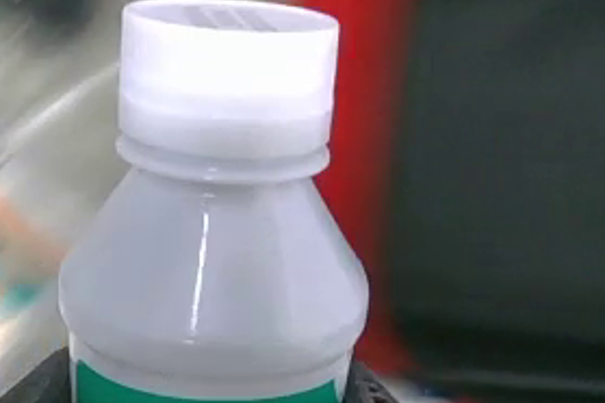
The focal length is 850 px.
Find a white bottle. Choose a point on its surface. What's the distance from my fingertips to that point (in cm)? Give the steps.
Where the fingertips would meet: at (214, 373), depth ≈ 14.9 cm
White bottle: at (211, 287), depth ≈ 10.5 cm
Forward = object depth - fingertip depth = 10.5 - 14.9 = -4.4 cm
Right of the fingertips ≈ 0.1 cm
Down from the fingertips ≈ -1.6 cm
Distance = √(forward² + right² + down²) = √((-4.4)² + 0.1² + (-1.6)²) = 4.7 cm
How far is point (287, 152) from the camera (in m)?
0.105
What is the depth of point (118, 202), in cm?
11.4
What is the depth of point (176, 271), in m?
0.106
